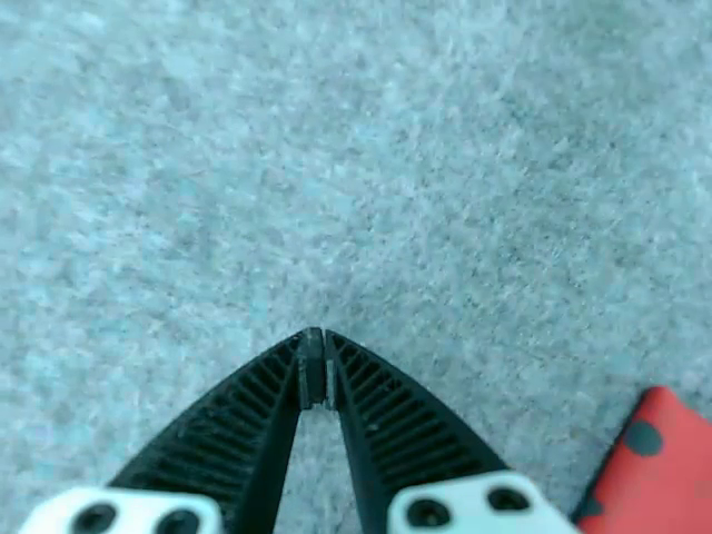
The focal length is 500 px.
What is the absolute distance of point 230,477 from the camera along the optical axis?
0.267 feet

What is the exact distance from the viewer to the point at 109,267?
0.13 m

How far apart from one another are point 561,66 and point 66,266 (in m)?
0.14

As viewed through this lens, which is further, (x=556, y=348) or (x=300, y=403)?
(x=556, y=348)

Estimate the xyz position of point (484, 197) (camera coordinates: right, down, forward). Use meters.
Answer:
(0.039, -0.018, 0.141)

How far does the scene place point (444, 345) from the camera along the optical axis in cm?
14.5

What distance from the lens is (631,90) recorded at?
0.469 feet

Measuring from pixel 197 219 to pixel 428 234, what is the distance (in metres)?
0.06

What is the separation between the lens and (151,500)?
7.4cm

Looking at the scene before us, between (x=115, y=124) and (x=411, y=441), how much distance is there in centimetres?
10.1

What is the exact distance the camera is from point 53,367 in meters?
0.13

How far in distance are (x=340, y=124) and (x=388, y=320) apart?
55mm

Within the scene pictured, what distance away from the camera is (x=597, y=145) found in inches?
5.67

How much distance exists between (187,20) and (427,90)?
0.207 ft

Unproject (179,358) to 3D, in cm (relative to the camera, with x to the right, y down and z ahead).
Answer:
(-4.3, 2.6, 13.4)

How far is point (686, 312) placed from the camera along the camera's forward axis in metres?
0.15

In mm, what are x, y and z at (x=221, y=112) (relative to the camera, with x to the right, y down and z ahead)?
(-30, -37, 128)

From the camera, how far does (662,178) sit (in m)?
0.15

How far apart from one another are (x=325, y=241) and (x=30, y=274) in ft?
0.24

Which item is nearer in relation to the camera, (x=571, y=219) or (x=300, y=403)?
(x=300, y=403)
